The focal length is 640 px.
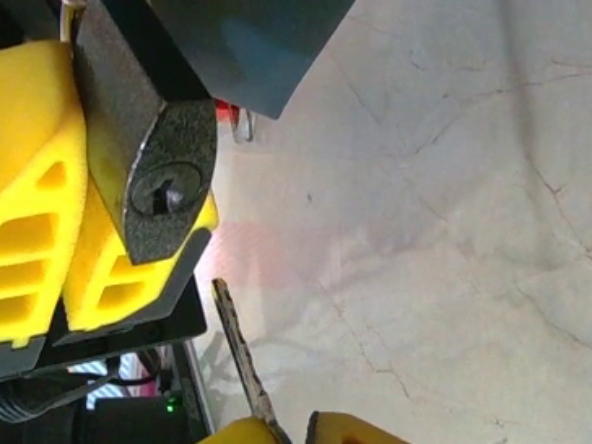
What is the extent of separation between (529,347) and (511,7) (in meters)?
0.075

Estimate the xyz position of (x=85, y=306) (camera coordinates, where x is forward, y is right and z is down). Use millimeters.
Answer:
(132, -44, 18)

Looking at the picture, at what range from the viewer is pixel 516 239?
139 millimetres

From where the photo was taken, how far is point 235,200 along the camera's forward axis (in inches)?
14.83

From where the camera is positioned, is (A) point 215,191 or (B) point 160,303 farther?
(A) point 215,191

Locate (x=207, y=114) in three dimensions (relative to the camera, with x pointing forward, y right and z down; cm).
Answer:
(8.4, -1.2, -1.4)

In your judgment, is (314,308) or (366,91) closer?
(366,91)

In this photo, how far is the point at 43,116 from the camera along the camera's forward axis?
0.098 m

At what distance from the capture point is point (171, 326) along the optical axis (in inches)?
6.86

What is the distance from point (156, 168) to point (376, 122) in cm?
12.8

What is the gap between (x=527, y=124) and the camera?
137 mm

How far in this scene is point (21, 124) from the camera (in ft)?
0.324

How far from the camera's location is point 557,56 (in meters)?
0.130

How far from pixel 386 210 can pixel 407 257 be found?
0.064 feet

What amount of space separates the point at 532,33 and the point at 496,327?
0.065 metres

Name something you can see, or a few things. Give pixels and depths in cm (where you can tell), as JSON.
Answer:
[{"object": "key", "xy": [243, 350]}, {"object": "keyhole", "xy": [166, 191], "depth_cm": 9.1}]

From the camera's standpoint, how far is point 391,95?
197mm

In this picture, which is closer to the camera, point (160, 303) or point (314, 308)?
point (160, 303)
